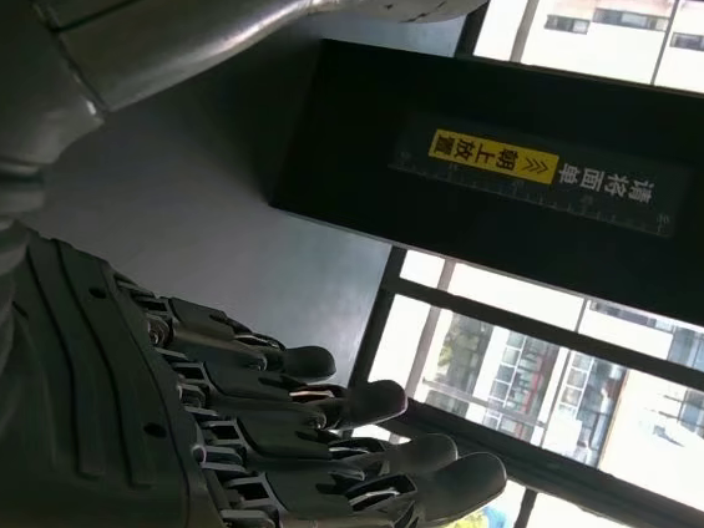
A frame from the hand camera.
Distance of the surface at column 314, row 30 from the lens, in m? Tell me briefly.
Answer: Approximately 0.458 m.
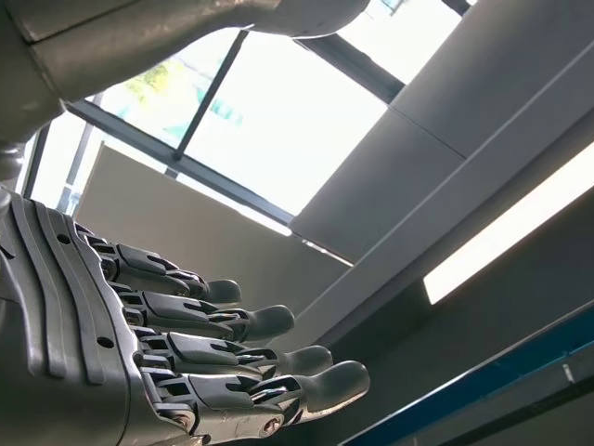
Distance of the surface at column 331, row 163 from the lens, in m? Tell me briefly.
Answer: Approximately 3.089 m.
